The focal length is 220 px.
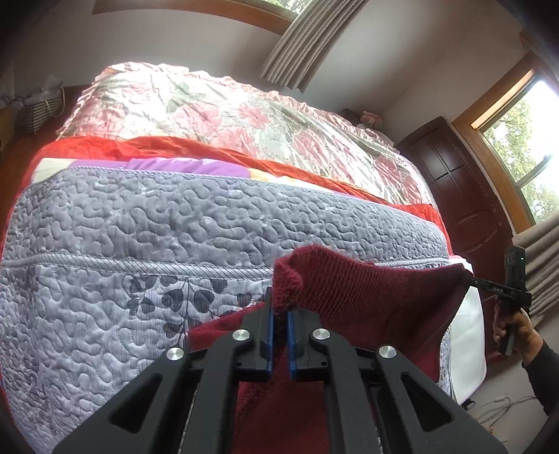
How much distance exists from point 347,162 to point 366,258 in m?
0.74

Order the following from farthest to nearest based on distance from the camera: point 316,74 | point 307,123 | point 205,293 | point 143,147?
point 316,74, point 307,123, point 143,147, point 205,293

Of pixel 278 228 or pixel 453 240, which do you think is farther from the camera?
pixel 453 240

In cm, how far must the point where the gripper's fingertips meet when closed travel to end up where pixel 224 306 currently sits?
15.1

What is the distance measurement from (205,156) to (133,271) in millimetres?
470

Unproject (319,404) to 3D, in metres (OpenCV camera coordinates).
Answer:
(0.034, 0.140, 0.138)

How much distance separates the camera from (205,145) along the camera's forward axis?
1.949ft

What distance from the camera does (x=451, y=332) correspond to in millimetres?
515

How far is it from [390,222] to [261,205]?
0.30m

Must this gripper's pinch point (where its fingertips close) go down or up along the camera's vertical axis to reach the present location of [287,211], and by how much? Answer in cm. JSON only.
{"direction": "up", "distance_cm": 7.7}

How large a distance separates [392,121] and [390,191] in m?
1.15

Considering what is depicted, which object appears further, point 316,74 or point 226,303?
point 316,74

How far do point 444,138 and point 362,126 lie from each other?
0.69 meters

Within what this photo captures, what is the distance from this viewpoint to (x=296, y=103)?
39.48 inches

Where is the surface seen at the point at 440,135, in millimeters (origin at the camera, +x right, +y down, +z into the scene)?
(1236, -785, 1166)

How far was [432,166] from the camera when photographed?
122.3 centimetres

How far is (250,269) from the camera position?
28.5 centimetres

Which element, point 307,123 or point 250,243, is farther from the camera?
point 307,123

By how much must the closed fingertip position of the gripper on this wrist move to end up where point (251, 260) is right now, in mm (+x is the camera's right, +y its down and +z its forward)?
(-38, -3, 159)

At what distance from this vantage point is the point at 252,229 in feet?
0.99

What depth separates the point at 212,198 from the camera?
11.57 inches

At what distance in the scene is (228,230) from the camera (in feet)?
0.94

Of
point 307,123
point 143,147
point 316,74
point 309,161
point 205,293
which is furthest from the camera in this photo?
point 316,74

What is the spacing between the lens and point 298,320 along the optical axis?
0.09 m

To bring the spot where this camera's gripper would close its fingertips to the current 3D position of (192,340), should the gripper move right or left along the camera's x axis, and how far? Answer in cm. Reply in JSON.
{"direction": "left", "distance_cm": 9.7}

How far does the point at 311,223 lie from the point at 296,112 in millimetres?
877

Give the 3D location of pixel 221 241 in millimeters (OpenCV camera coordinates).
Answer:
(-77, 5, 278)
